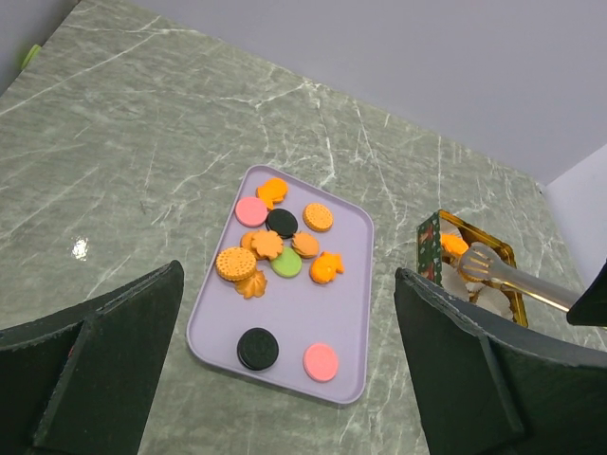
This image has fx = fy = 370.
Sideways adjustment for the lilac rectangular plastic tray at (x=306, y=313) (meters)?
Right: 0.010 m
I need to center on the orange cookie at (x=234, y=263). Shift left or right?
Left
How far forward, along the gripper's axis, is the orange cookie at (x=234, y=263) from the tips of the jaws (meters)?
0.171 m
What's the sideways correction so the jaws line up with the black cookie at (x=258, y=345) (meters)?
Left: 0.043 m
If we only count the gripper's forward direction, how far is the lilac rectangular plastic tray from the fingertips (meters)?
0.138 m
How far should I advance the hand so its fingertips are level with the black cookie at (x=258, y=345) (meters)?
0.080 m
